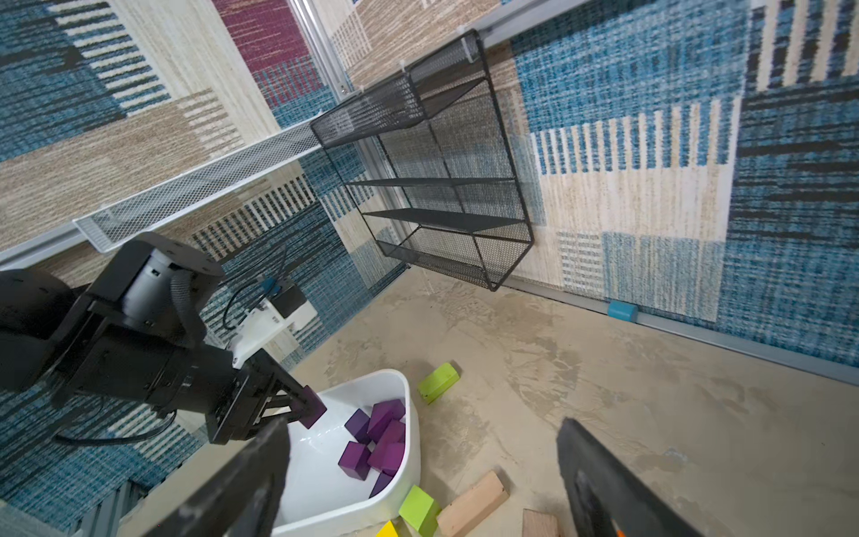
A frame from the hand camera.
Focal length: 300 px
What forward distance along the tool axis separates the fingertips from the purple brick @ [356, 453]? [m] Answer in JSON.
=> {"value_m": 0.185}
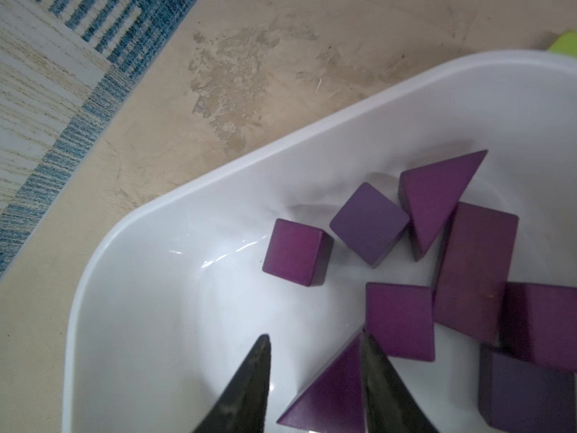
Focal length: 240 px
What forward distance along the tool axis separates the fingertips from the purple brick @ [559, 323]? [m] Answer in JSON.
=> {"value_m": 0.007}
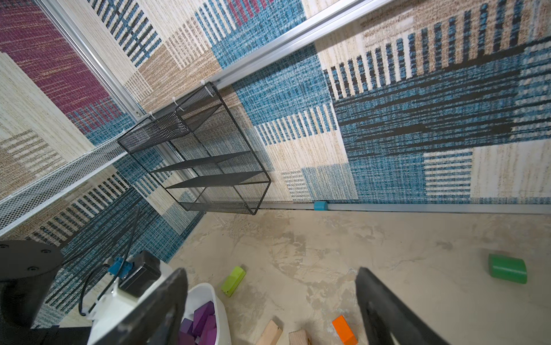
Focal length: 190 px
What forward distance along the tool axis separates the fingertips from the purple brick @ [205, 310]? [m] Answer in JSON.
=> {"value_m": 0.187}
